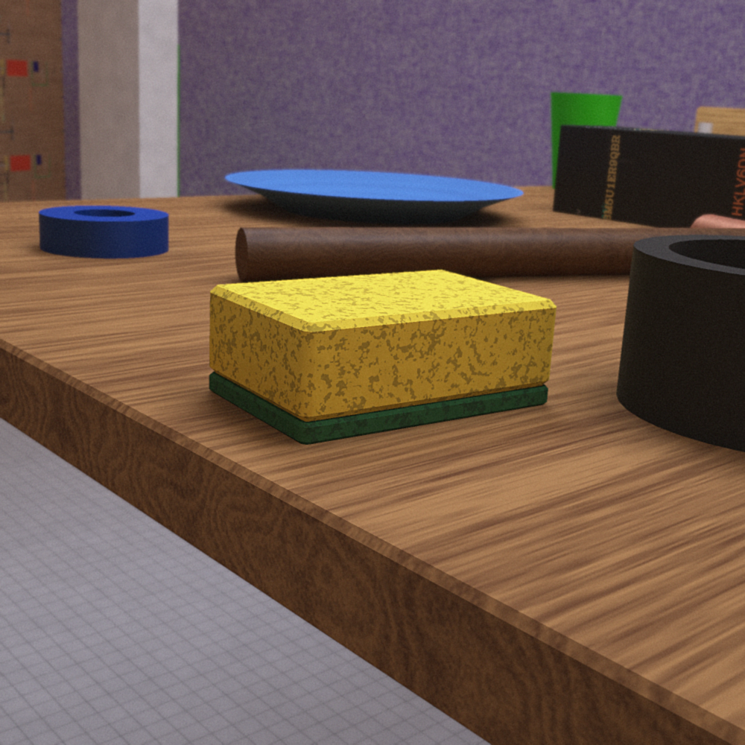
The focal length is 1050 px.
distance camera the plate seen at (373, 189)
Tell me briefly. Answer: Depth: 867 millimeters.
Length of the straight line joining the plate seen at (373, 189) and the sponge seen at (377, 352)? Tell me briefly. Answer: 607 millimeters
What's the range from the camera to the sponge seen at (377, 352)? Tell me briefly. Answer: 278 millimeters.
